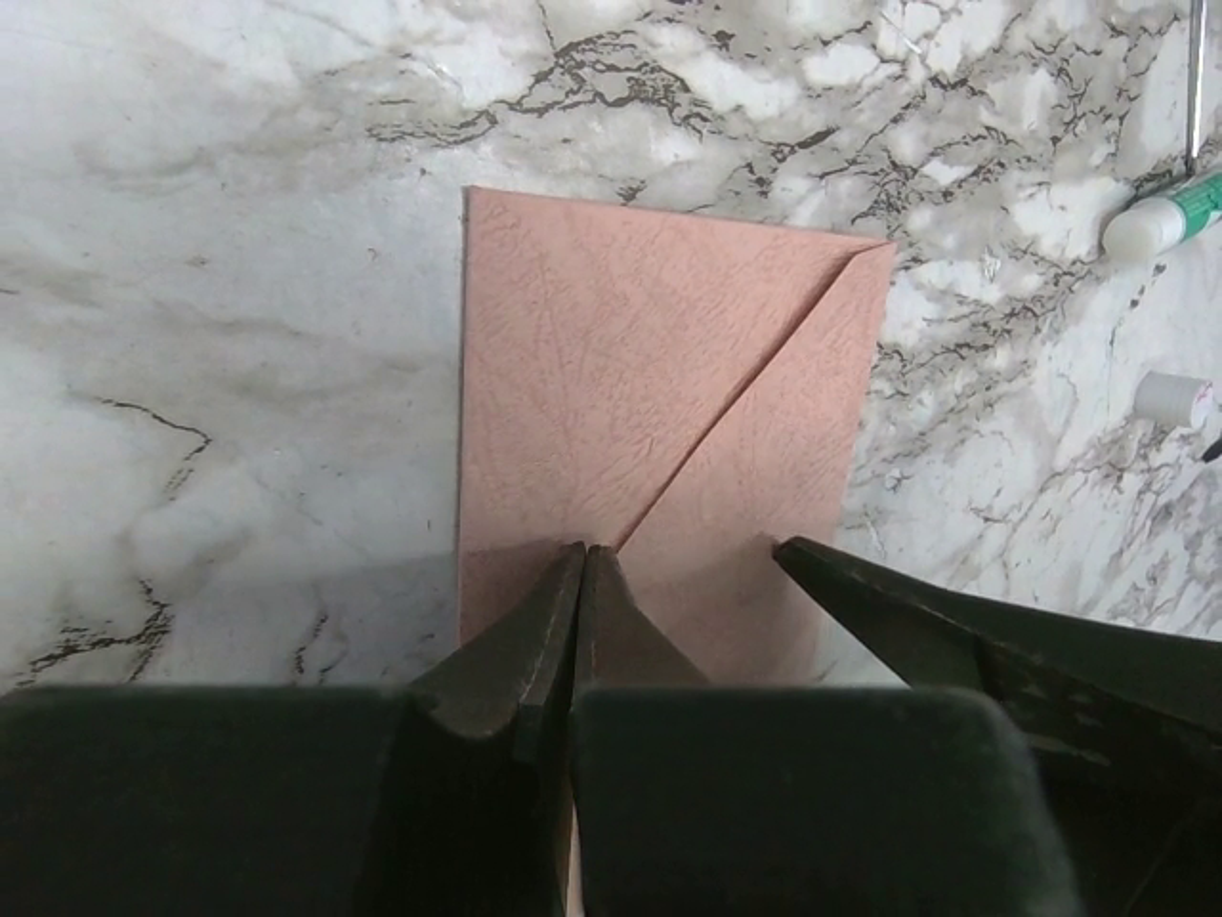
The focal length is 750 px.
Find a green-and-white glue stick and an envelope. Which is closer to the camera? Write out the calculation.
Green-and-white glue stick: at (1159, 220), depth ≈ 23.8 cm
Envelope: at (669, 363), depth ≈ 15.3 cm
Depths: 15.3 < 23.8
Closer to the camera: envelope
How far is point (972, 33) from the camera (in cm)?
18.5
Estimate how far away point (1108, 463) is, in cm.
30.7
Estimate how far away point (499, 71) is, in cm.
11.9
